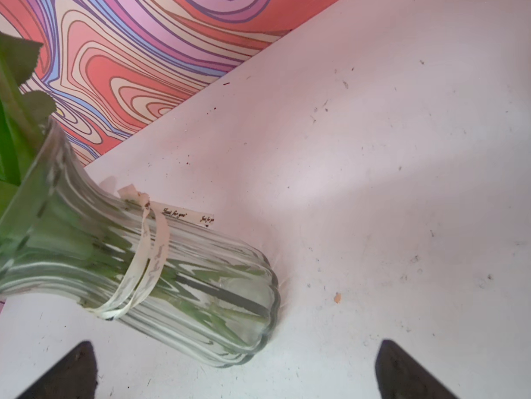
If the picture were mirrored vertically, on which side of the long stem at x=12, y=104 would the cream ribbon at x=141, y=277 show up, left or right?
right
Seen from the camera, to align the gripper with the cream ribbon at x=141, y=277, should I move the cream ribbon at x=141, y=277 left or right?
right
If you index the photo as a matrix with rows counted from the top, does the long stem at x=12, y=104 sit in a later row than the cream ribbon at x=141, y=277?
no
